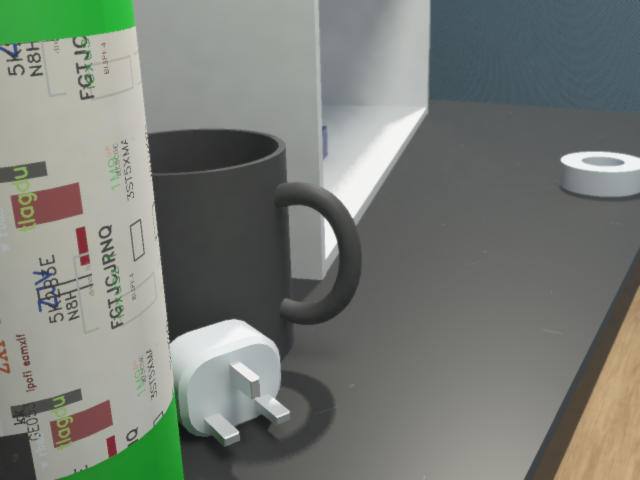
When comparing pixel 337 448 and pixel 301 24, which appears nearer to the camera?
pixel 337 448

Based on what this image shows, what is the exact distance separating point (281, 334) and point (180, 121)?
0.146m

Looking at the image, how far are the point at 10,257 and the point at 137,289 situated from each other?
3.9 cm

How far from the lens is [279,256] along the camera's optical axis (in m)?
0.334

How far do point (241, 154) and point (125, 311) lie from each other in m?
0.174

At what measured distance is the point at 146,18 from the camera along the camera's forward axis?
0.408 metres

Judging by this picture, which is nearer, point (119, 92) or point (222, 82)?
point (119, 92)

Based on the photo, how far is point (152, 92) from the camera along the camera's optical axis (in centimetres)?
42.2

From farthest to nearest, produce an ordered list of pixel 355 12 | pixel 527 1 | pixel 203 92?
pixel 527 1 > pixel 355 12 > pixel 203 92

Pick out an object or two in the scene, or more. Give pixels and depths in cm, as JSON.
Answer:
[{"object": "charger", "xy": [225, 378], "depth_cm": 28.8}]

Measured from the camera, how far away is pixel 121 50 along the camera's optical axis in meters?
0.199

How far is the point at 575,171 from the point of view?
57.7cm

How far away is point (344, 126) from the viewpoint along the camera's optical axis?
31.30 inches

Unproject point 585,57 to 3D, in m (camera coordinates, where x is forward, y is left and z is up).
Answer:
(3.839, -1.333, 0.916)

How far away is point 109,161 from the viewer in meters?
0.198

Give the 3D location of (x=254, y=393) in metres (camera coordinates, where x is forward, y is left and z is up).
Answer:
(0.277, 0.024, -0.056)

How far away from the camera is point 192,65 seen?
0.411 meters

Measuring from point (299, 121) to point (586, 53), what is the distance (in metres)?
3.780
